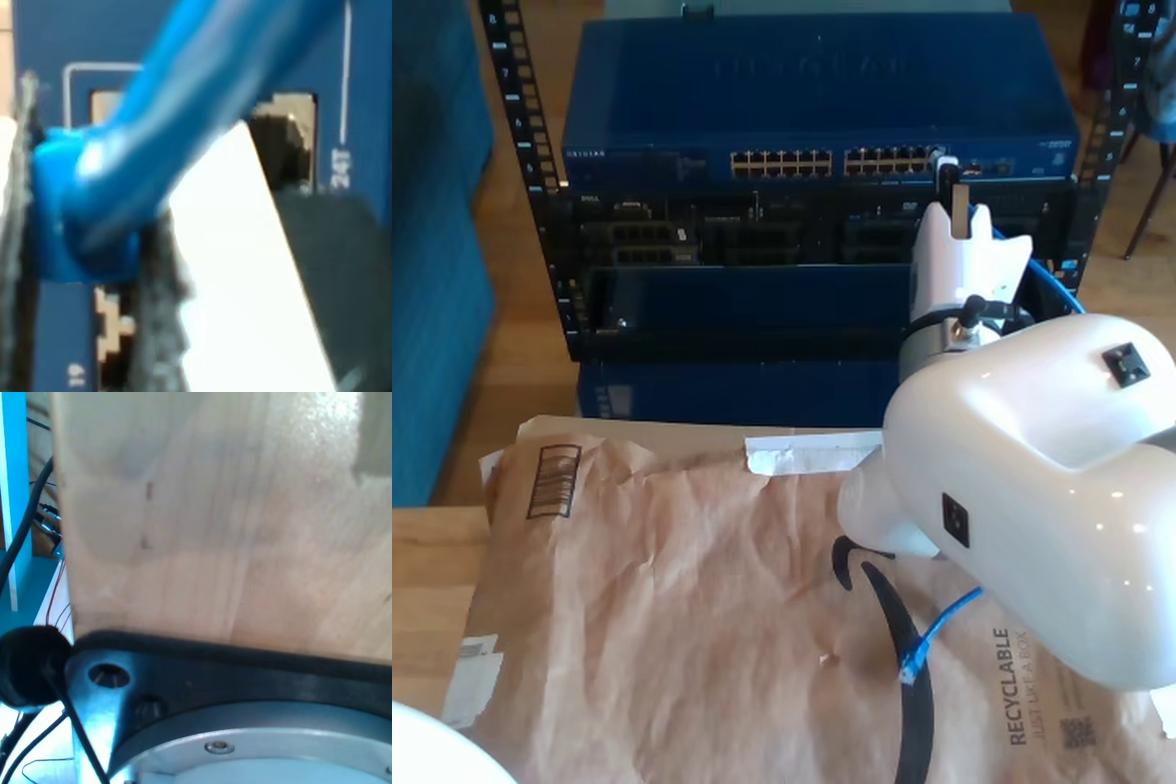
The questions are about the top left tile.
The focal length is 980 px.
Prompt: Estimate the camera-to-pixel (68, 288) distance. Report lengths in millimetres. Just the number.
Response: 125

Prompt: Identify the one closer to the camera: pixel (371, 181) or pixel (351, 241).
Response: pixel (351, 241)

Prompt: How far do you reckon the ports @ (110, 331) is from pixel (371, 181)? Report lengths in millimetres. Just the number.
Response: 38

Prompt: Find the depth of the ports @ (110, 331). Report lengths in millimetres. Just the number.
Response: 126

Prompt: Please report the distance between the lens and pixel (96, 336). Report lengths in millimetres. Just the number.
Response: 127

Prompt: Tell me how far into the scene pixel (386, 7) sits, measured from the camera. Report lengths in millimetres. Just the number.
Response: 112

